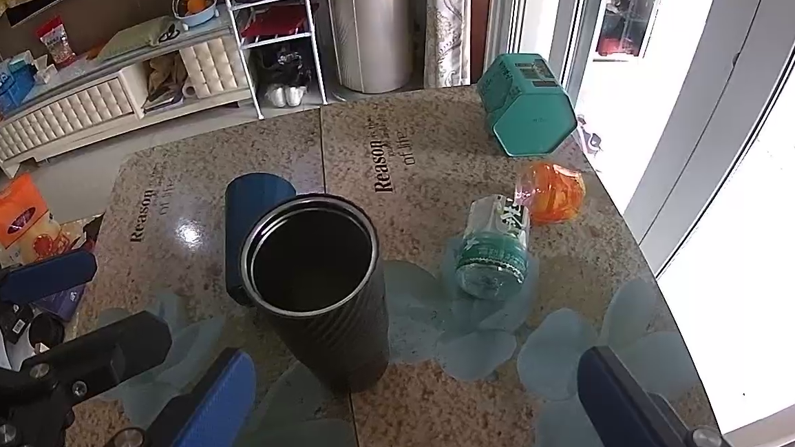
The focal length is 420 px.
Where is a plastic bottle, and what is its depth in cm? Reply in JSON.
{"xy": [495, 244], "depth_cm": 34.2}
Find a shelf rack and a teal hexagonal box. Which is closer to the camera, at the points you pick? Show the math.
Shelf rack: pixel (271, 14), depth: about 152.4 cm
Teal hexagonal box: pixel (526, 107), depth: about 42.9 cm
Comparison: 42.9 < 152.4
Closer to the camera: teal hexagonal box
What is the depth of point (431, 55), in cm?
156.0
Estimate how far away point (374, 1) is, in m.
1.408
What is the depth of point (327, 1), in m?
1.474
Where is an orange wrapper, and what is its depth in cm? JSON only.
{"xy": [553, 193], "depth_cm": 38.4}
